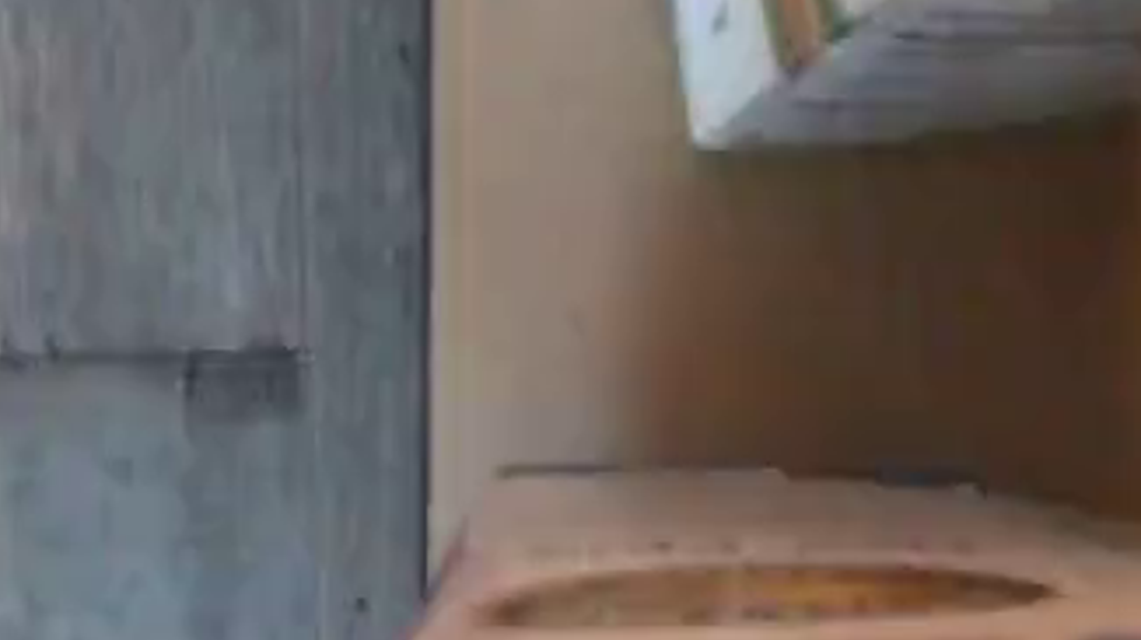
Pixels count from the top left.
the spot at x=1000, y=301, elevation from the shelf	0 mm
